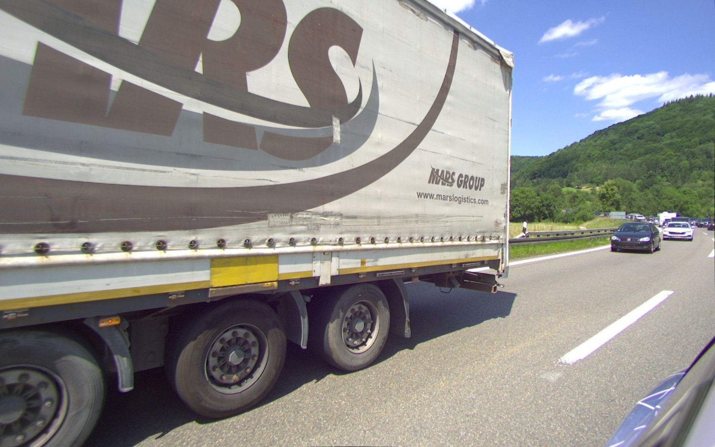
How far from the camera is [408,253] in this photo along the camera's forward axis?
4.07m

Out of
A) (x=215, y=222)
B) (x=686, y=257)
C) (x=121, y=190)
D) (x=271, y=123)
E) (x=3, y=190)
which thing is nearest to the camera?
(x=3, y=190)

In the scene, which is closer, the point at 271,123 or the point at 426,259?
the point at 271,123

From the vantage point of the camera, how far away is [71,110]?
209cm

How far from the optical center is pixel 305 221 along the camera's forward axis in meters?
3.16

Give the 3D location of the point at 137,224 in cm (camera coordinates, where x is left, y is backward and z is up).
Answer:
(135, -233, -3)

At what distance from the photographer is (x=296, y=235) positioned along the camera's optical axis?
3.11 m

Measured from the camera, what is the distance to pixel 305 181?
3168mm

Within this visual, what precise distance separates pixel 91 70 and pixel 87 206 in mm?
765

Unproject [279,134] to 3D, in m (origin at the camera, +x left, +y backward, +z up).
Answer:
(0.59, -2.98, 0.66)

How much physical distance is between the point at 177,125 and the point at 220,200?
0.55 meters

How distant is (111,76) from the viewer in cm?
221

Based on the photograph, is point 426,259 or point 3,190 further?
point 426,259

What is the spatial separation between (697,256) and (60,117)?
67.4 feet

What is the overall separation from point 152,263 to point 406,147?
2711mm

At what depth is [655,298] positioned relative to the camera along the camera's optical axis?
7.12 metres

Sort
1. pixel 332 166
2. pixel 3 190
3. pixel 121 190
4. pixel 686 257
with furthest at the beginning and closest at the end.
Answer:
pixel 686 257 → pixel 332 166 → pixel 121 190 → pixel 3 190

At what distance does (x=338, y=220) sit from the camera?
3390mm

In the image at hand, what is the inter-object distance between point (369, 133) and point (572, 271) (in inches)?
383

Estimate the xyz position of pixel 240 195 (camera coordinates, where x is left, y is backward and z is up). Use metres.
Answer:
(0.84, -2.77, 0.17)

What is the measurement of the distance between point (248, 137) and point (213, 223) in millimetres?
673

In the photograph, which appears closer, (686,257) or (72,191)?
(72,191)

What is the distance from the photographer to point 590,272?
10.5m
